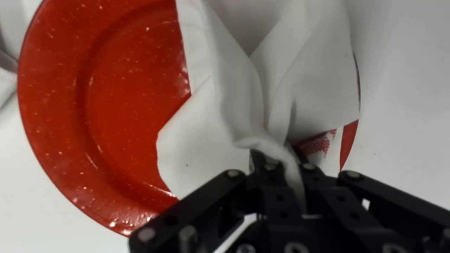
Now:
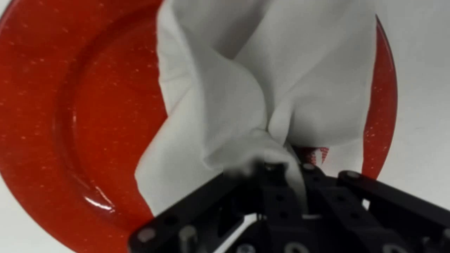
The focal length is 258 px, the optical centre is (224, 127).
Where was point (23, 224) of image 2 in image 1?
[47, 210]
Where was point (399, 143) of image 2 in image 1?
[361, 164]
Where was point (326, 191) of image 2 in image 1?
on the gripper
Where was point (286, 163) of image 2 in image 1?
on the gripper
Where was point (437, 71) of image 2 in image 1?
[391, 108]
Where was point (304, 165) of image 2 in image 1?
on the gripper
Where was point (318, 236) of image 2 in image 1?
on the gripper
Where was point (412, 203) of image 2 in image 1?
on the gripper
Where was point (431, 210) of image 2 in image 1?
on the gripper
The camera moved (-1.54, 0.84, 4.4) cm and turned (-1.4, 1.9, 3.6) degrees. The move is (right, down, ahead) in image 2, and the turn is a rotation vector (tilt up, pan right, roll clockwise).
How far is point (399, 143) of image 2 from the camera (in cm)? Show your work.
Same point in image 1: (361, 164)
Lens distortion: small
With the camera's turn undone = (361, 164) rotated by (1.4, -1.9, -3.6) degrees = (352, 149)
Parallax in x = 352 − 399 = -47 px
Pixels from centre = 352 − 224 = 128 px
Depth = (focal length × move right − pixels from centre × move ahead) ÷ parallax = (258 × (-1.54) − 128 × 4.4) ÷ (-47) = (-397.32 − 563.2) ÷ (-47) = -960.52 ÷ (-47) = 20.4 cm
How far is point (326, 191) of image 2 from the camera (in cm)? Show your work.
Same point in image 1: it moves with the camera, so can't triangulate
Depth ≈ 10.2 cm
